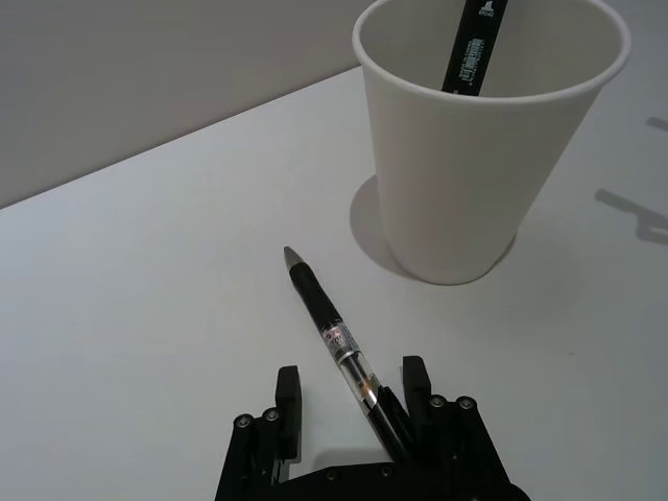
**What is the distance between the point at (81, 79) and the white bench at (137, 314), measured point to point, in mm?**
156

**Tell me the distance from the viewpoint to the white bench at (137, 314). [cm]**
20.7

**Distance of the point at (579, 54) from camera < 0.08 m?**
No

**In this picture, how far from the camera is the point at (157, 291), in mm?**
214

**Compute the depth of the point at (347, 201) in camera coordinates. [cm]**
24.4

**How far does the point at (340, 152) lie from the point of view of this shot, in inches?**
10.6

